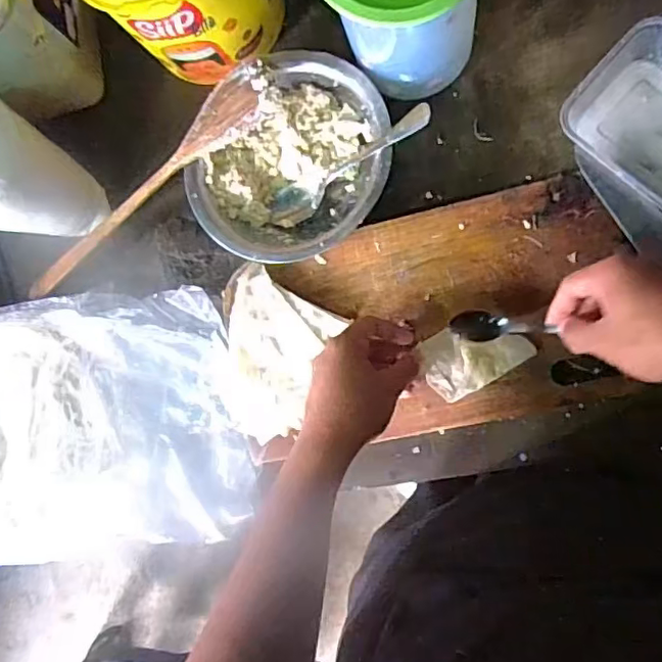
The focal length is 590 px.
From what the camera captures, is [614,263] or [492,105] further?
[492,105]

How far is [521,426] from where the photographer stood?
1.700 feet

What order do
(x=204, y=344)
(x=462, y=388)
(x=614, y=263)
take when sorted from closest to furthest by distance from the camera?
(x=614, y=263), (x=462, y=388), (x=204, y=344)

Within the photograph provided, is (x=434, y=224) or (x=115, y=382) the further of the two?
(x=115, y=382)

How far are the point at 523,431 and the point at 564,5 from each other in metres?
0.378

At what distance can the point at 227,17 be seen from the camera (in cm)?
50.1

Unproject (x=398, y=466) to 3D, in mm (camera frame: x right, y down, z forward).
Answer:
(62, 123, 537)

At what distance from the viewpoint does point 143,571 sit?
1.457 m

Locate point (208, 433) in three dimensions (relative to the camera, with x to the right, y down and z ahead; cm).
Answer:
(-11.7, 9.8, 56.5)

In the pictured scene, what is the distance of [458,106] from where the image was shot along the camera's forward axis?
54.0 cm

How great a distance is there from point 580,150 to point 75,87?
18.47 inches

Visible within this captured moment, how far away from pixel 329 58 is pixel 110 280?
29.6 cm

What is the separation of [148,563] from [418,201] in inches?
49.77

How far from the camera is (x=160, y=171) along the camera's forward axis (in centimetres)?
55.0

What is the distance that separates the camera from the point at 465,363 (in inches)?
19.81

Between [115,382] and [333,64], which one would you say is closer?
[333,64]

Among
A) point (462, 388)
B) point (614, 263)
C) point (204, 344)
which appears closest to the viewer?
point (614, 263)

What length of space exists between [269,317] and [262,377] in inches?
2.15

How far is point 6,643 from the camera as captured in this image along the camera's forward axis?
1584 mm

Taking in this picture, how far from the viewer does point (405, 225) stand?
524 mm

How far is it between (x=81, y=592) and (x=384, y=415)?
4.419ft

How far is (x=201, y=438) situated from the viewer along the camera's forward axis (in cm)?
56.7

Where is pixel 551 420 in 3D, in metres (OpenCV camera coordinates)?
(0.193, 0.078, 0.516)
